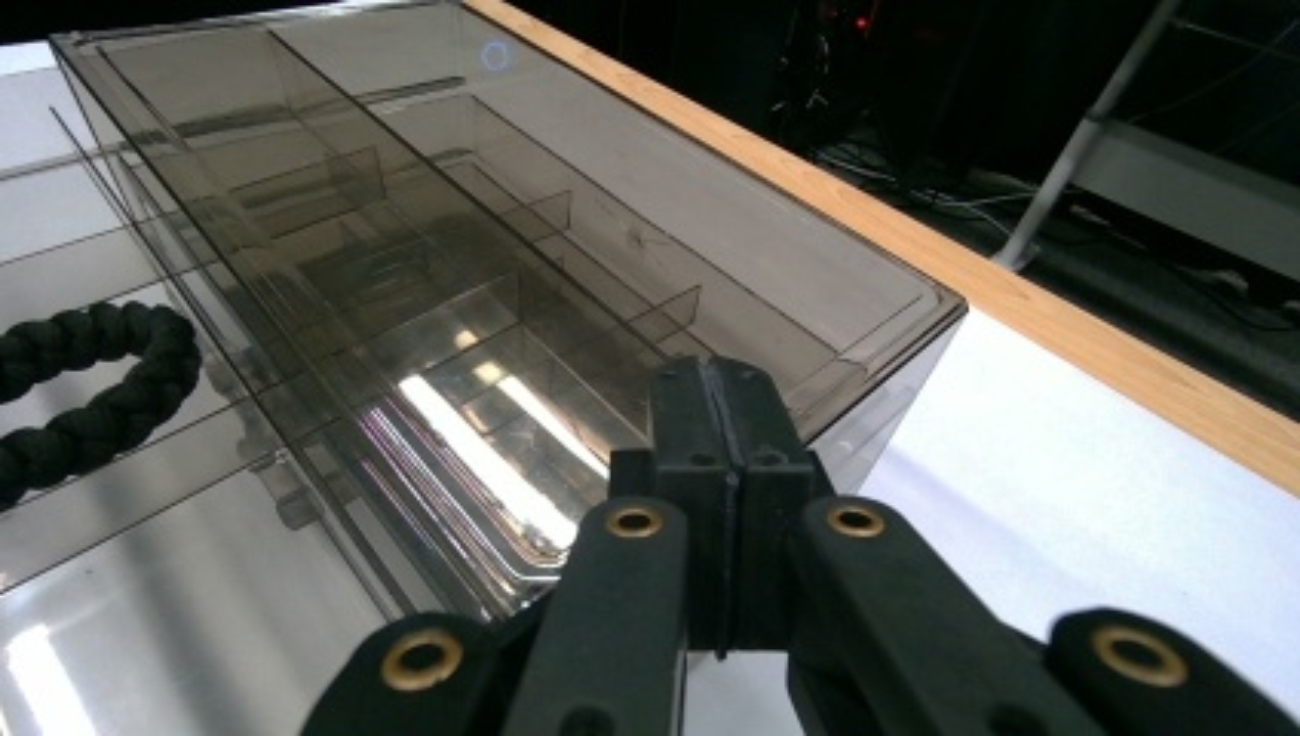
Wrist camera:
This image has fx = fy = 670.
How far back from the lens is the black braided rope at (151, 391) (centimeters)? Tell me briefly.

12.8 cm or so.

